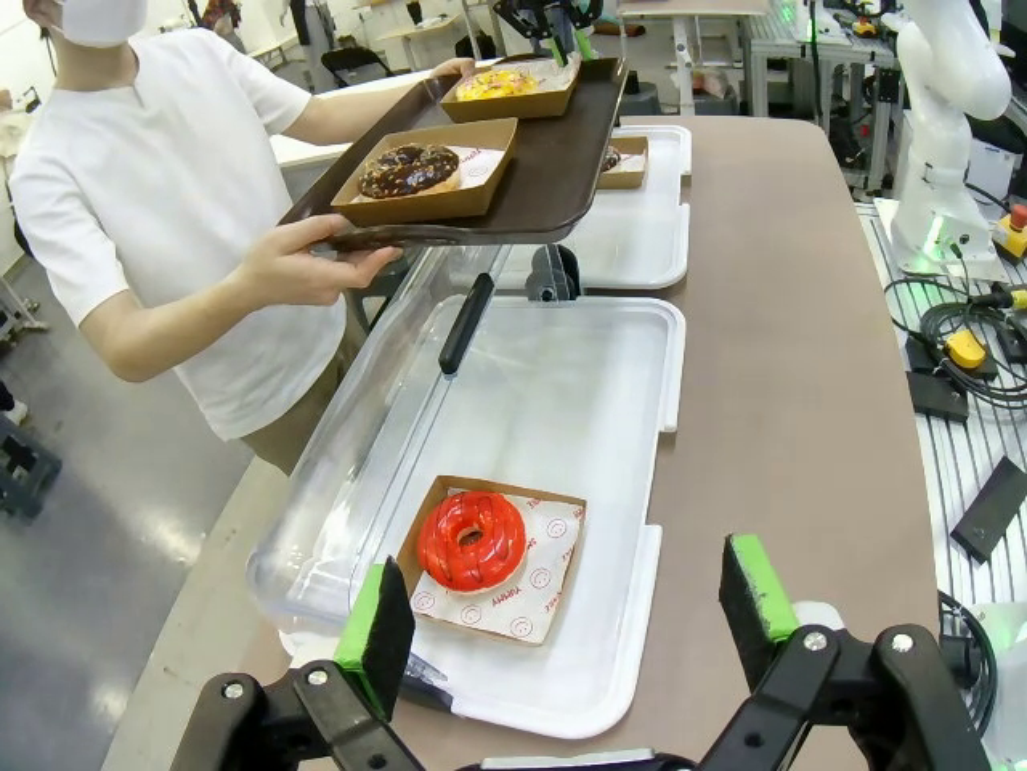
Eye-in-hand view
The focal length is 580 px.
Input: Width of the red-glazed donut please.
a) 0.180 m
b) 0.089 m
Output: b
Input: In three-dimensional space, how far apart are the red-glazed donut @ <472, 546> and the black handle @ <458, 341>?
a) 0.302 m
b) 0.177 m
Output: b
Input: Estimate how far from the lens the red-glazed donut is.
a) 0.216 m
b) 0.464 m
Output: b
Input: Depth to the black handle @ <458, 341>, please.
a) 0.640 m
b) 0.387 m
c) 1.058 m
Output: b
